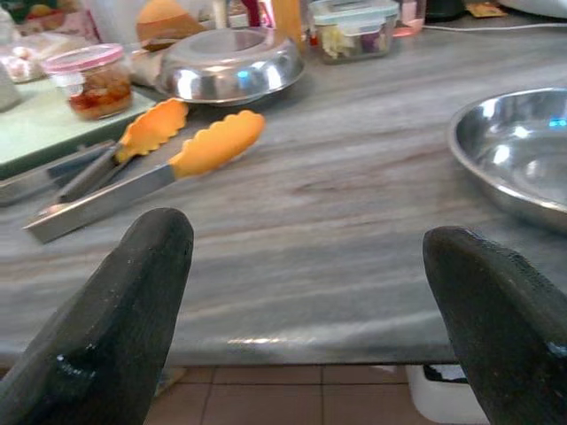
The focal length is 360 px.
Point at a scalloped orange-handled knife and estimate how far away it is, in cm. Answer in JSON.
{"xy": [215, 145], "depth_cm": 28.1}
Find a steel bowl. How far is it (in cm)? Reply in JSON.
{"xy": [219, 66], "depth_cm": 35.9}
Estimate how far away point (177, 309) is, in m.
0.09
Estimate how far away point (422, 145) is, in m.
0.28
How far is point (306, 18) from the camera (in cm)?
47.8
